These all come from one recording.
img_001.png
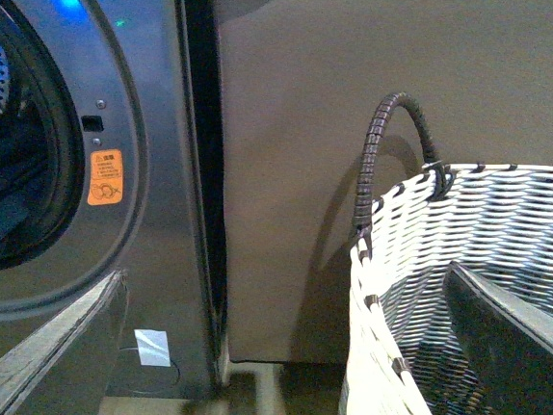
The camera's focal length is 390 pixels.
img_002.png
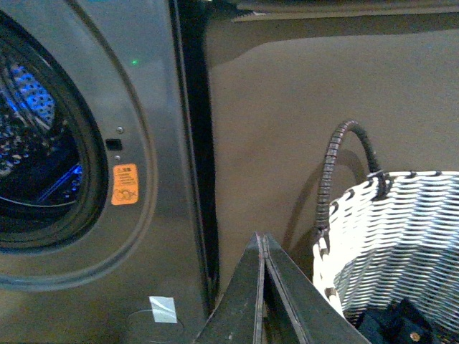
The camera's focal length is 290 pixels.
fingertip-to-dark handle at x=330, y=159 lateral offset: 6.8cm to the right
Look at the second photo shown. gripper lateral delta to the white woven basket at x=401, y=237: 19.4cm to the right
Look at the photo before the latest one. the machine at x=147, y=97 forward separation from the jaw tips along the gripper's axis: 22.8cm
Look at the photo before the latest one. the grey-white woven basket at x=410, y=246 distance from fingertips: 25.6cm
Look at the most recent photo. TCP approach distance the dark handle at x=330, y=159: 11.7cm
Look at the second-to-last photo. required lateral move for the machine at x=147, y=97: Left
